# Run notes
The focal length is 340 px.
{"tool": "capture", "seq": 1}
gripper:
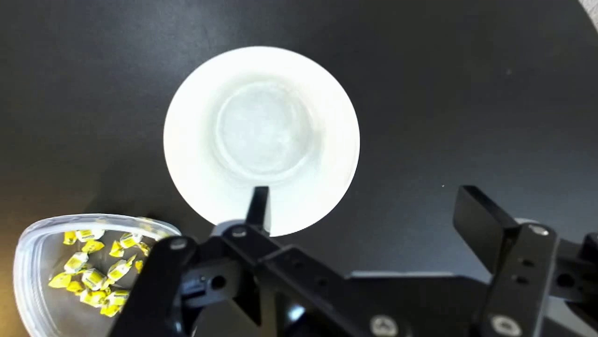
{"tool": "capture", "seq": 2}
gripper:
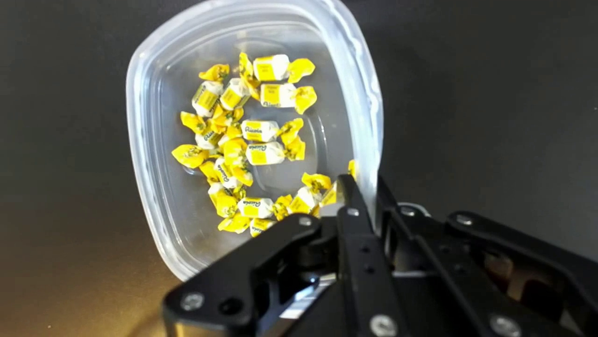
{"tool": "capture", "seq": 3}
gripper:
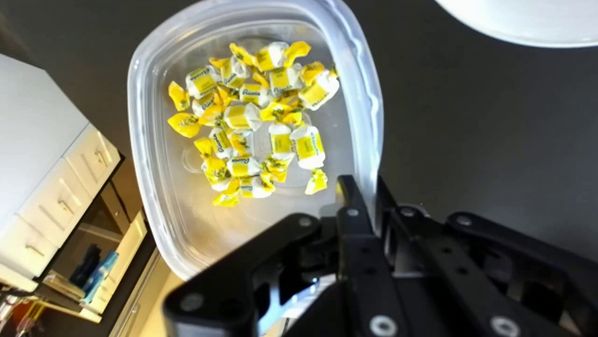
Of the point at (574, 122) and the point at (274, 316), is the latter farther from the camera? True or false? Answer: false
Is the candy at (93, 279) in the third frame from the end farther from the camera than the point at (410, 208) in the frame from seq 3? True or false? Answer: true
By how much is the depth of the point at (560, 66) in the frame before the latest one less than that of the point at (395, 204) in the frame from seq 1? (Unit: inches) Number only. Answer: 5.3
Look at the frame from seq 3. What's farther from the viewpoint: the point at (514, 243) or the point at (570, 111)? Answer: point at (570, 111)
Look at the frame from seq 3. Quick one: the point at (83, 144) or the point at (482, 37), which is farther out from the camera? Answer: point at (83, 144)
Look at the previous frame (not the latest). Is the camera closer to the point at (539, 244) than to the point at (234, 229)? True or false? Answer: true
